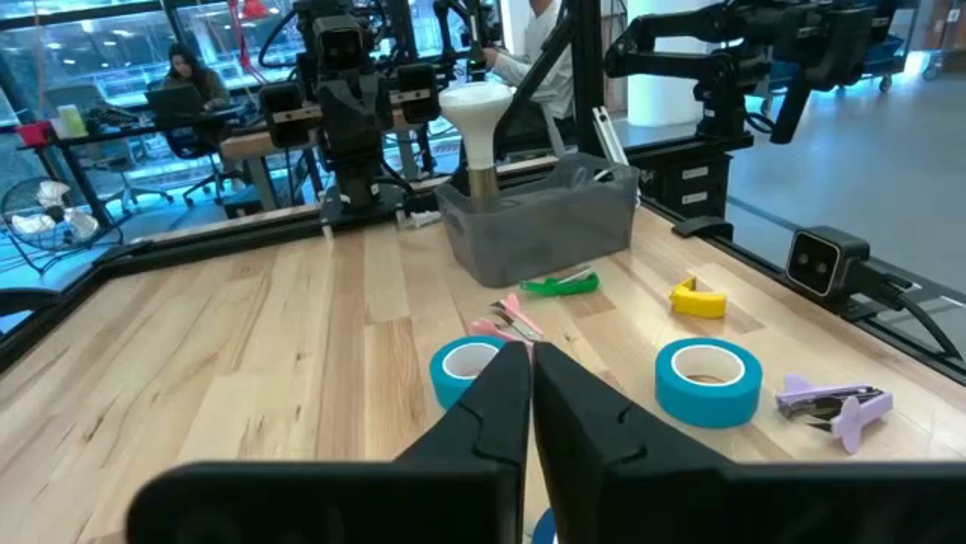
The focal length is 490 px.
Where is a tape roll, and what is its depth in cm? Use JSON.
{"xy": [710, 370], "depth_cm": 31.4}
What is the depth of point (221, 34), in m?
3.61
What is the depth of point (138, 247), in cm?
72.6
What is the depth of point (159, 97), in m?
3.39
